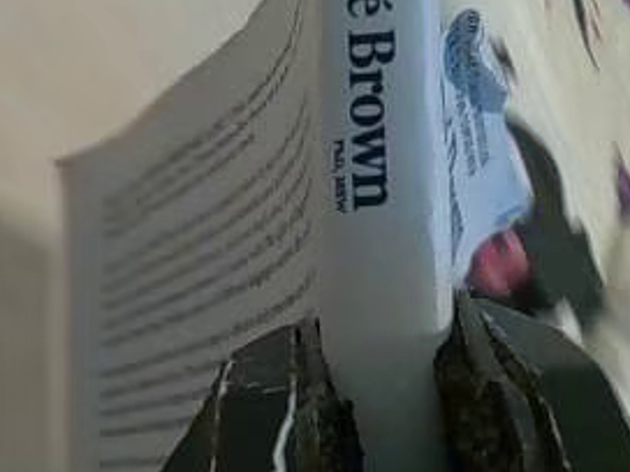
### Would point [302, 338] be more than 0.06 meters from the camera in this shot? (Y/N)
Y

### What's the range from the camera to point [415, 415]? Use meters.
0.085 meters

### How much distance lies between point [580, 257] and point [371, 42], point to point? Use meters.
0.521 meters

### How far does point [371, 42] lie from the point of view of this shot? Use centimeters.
9.3 centimeters

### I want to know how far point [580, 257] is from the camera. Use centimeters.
58.8 centimeters

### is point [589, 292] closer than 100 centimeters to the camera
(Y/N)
Y

